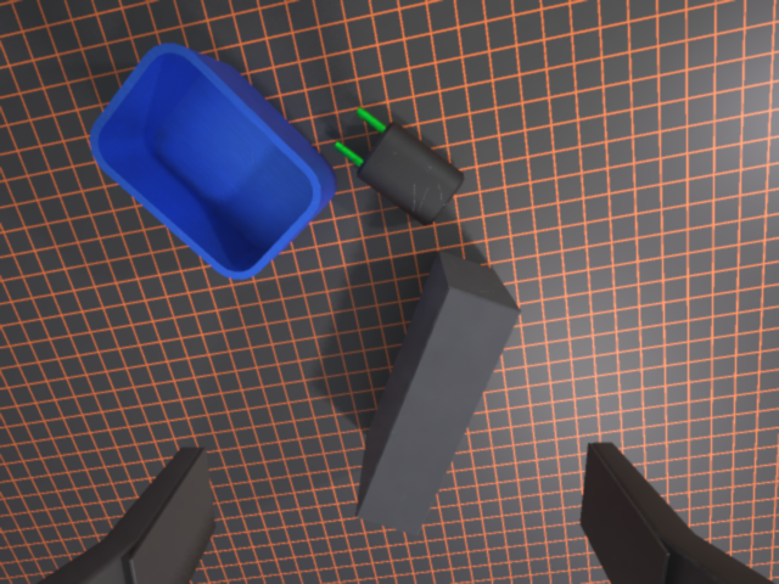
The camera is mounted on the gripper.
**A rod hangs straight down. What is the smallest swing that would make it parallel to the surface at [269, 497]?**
90°

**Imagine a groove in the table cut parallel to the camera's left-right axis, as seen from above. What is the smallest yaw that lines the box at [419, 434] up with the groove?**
71°

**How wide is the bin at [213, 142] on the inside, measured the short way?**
0.06 m

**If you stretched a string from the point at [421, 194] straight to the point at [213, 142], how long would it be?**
0.11 m

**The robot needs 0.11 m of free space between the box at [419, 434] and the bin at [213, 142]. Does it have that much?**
No

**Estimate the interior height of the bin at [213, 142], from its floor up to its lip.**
0.05 m

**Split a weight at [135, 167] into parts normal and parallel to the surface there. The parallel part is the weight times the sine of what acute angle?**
90°

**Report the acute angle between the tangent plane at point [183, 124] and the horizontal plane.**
0°

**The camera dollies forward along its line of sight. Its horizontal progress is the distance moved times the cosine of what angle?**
72°

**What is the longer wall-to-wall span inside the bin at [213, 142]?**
0.08 m

